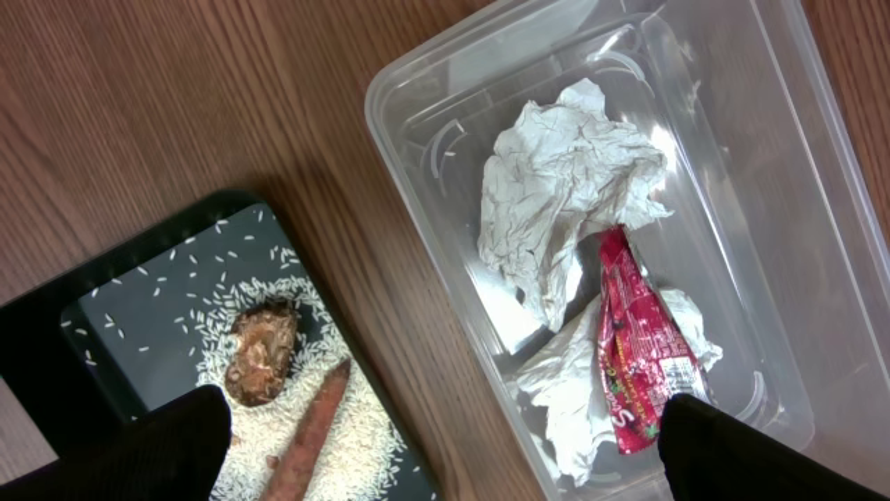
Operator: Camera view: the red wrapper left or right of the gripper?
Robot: right
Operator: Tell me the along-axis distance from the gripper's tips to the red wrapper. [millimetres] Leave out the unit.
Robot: 142
